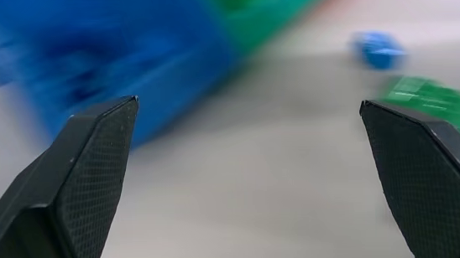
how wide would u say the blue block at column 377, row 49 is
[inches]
1.5 inches

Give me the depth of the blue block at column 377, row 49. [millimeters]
253 millimeters

